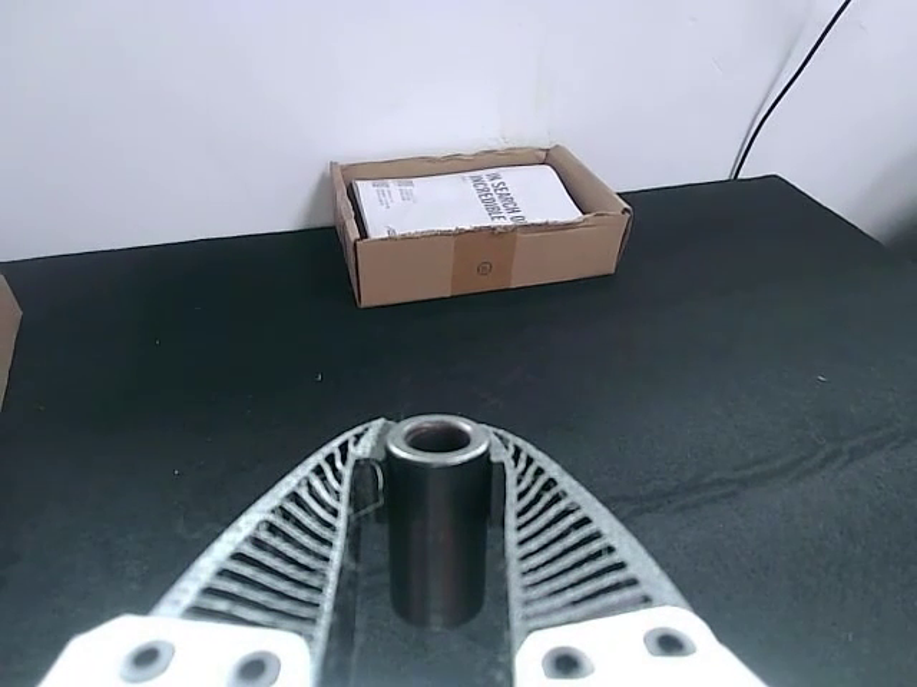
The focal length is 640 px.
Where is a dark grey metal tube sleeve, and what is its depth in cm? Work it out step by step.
Location: (436, 544)
Edge pixels: (437, 415), (437, 629)
Size in the image = 629 − 415 = 214 px
Actual size ≈ 4.1 cm
Depth = focal length × actual size ÷ size in the image = 640 × 4.1 ÷ 214 = 12.3 cm
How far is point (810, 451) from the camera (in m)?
0.34
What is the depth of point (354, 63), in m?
0.42
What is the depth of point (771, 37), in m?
0.52
